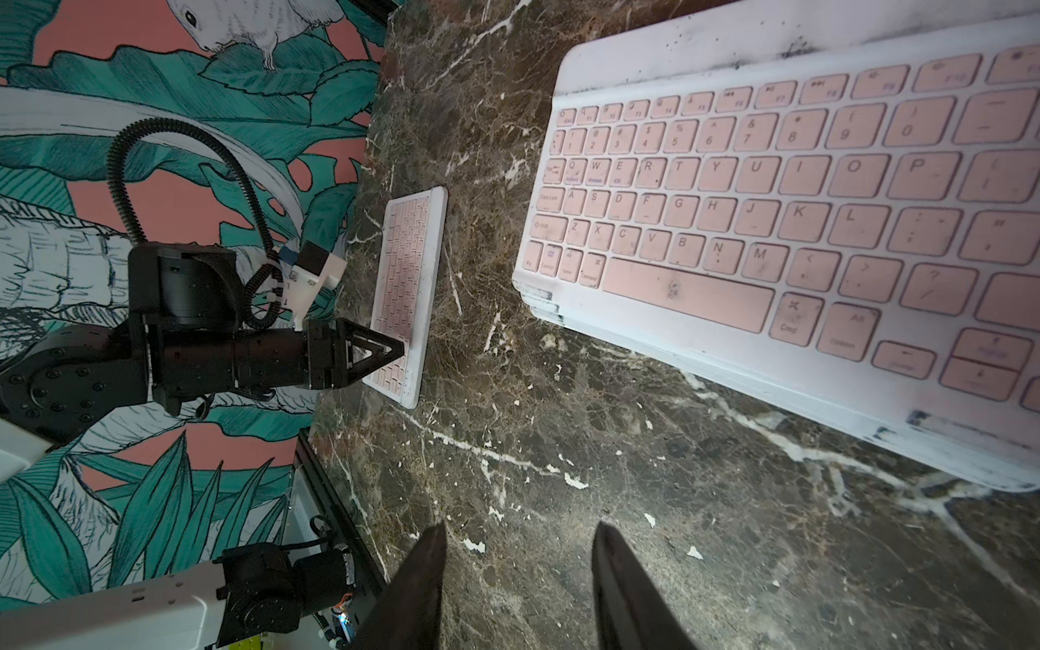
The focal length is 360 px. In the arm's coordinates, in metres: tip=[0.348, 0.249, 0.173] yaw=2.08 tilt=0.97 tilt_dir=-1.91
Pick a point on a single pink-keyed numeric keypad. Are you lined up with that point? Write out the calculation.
Single pink-keyed numeric keypad: at (404, 293)
Spot straight below the gripper: (710, 475)
Error right in the image ≈ -0.331 m
Error up in the image ≈ 0.168 m
Image right, in the arm's axes = (cos(yaw), sin(yaw)) = (cos(2.08), sin(2.08)) = (-0.487, 0.873)
Image up, in the arm's axes = (-sin(yaw), cos(yaw)) = (-0.873, -0.487)
Move = error right · image right + error up · image up = -0.331 · (-0.487, 0.873) + 0.168 · (-0.873, -0.487) = (0.015, -0.371) m
New position = tip + move = (0.348, 0.249) + (0.015, -0.371) = (0.363, -0.122) m
Length of the move = √(0.015² + (-0.371)²) = 0.371 m
Lined up (within 0.02 m)? 0.371 ≥ 0.02, so no
